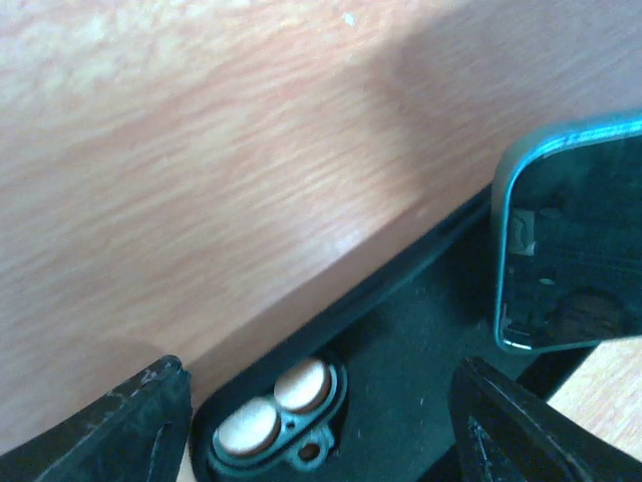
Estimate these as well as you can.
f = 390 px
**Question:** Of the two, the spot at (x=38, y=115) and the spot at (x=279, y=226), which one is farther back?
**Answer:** spot at (x=279, y=226)

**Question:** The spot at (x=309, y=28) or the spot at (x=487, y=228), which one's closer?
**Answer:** spot at (x=309, y=28)

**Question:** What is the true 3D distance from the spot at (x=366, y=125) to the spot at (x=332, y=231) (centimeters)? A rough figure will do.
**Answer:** 3

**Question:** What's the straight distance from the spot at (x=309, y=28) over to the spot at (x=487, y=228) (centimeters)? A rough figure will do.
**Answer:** 8

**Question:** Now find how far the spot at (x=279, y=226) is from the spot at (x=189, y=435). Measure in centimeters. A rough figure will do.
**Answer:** 6

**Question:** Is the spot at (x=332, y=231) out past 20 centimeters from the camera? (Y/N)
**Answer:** N

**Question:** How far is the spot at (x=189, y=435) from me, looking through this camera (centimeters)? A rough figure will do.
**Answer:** 10

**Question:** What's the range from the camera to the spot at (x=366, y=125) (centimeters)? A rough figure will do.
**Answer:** 11

